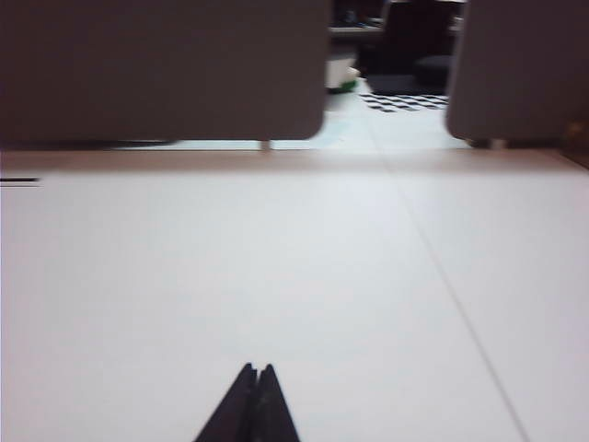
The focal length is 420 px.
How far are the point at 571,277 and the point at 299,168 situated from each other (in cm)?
38.8

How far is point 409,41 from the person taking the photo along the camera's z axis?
8.768 feet

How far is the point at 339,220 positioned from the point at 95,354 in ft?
0.965

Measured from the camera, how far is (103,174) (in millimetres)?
636

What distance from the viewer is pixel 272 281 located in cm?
39.6

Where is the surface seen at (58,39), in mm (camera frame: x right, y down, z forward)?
(-362, -271, 630)

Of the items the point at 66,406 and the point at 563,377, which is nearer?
the point at 66,406

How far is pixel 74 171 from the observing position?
0.644 metres

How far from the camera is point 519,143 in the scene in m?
0.744

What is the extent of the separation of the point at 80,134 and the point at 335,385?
0.631 meters

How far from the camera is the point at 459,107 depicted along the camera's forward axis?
69.7cm

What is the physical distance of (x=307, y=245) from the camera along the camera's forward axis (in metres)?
0.453

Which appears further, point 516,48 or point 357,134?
point 357,134

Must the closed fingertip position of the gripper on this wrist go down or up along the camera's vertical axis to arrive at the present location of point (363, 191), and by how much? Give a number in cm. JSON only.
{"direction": "up", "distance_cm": 7.7}

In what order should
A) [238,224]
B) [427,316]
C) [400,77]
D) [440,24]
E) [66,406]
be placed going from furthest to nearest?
[440,24] > [400,77] > [238,224] > [427,316] > [66,406]

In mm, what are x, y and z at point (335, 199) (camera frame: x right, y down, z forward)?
(48, -27, 559)

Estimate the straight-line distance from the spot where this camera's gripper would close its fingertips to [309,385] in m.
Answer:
0.210

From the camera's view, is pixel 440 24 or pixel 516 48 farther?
pixel 440 24

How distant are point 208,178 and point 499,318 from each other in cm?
43.0

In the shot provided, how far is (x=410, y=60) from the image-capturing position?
2729mm

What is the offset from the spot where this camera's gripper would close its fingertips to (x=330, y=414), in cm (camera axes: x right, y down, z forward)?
(2.9, 8.8, 17.4)

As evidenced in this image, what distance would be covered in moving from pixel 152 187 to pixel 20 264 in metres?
0.208

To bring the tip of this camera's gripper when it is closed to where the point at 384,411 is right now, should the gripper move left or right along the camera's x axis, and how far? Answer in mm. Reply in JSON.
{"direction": "right", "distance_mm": 64}

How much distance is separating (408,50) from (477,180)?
2.358 meters

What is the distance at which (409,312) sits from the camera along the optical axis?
0.358 metres

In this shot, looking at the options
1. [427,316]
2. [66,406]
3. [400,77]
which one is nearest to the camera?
[66,406]

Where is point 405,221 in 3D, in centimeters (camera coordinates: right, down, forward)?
(12.7, 0.2, 50.3)
